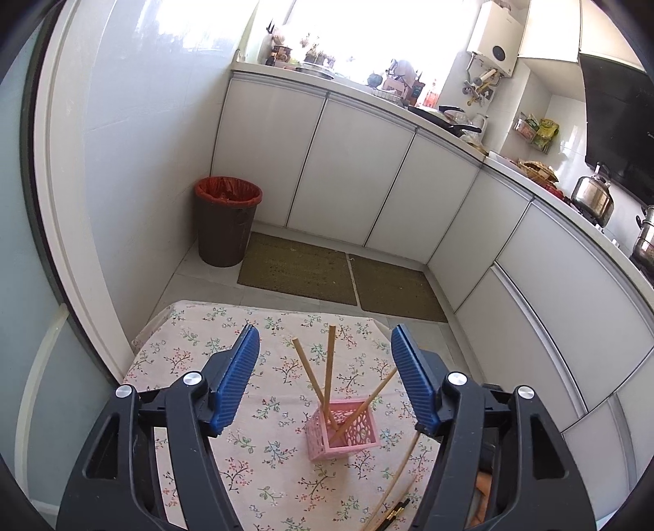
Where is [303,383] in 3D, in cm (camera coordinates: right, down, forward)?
(-4.3, 21.0, 42.0)

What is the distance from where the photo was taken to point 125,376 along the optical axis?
30.0 cm

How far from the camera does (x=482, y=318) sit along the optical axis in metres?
0.895

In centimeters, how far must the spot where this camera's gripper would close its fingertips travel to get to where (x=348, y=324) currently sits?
44.0

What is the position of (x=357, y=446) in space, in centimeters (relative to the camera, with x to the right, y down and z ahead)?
(3.9, 23.1, 26.4)

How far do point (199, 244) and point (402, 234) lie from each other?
963 mm

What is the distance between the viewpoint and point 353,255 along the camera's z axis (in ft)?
4.408

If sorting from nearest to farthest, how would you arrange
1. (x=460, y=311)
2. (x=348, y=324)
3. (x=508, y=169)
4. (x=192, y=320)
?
(x=192, y=320), (x=348, y=324), (x=508, y=169), (x=460, y=311)

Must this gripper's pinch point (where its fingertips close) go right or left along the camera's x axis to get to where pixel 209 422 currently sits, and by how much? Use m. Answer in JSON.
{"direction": "left", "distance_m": 0.036}

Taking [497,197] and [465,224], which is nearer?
[497,197]

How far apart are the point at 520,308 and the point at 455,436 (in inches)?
37.37

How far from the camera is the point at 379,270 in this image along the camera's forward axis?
132.4 centimetres

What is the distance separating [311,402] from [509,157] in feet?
5.571

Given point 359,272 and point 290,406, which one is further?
point 359,272

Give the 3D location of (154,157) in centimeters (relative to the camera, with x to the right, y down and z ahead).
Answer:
(-43.4, -27.5, 48.0)

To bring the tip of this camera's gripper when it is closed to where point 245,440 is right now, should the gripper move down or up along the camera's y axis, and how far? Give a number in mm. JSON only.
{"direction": "down", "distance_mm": 231}

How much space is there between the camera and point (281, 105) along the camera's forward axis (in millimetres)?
834

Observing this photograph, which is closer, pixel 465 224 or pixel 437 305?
pixel 465 224

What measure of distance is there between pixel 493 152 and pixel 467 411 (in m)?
1.564

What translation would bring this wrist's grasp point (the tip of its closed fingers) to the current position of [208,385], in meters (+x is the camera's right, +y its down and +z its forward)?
(-0.041, 0.006, -0.057)

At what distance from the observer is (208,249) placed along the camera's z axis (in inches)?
35.72

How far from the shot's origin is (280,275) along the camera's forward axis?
1042 mm

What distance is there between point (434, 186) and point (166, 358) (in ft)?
3.960

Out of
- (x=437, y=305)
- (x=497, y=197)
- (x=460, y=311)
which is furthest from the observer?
(x=437, y=305)

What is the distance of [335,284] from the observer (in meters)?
1.117

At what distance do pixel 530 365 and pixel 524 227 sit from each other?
51.6 cm

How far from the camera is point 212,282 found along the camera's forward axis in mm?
881
